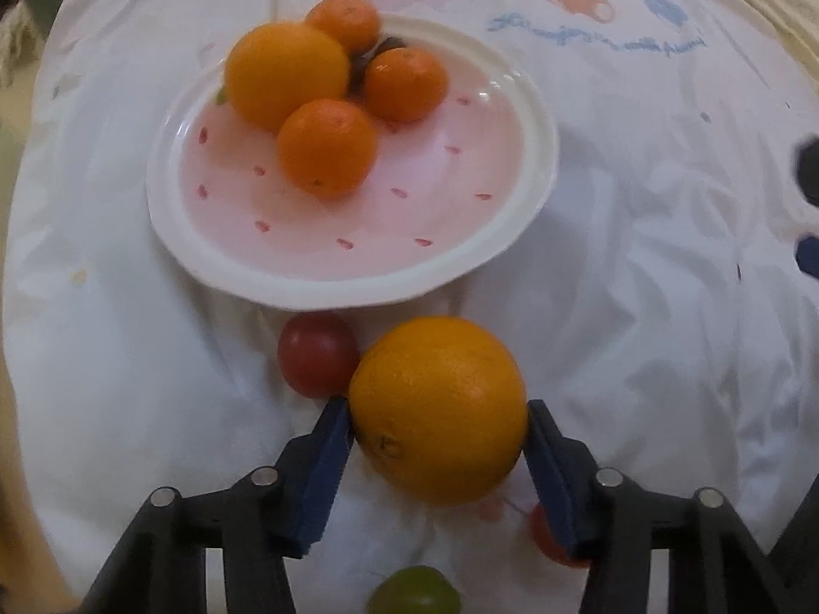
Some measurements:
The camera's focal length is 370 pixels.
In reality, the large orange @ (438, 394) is 2.2 inches wide.
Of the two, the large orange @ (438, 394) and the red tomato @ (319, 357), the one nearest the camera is the large orange.
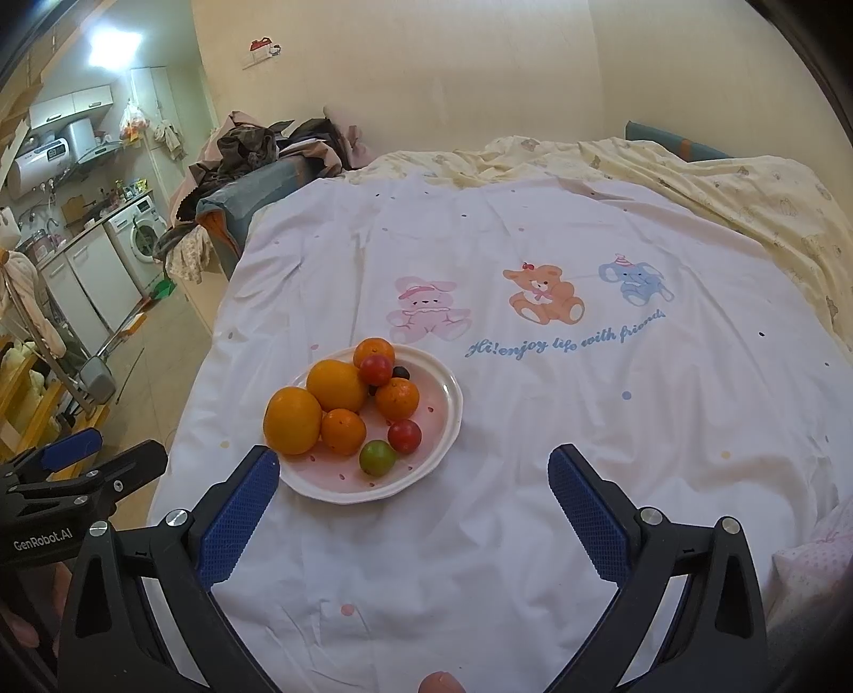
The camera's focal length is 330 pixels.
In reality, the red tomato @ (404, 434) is 1.2 inches wide.
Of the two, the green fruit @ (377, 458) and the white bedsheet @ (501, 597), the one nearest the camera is the white bedsheet.
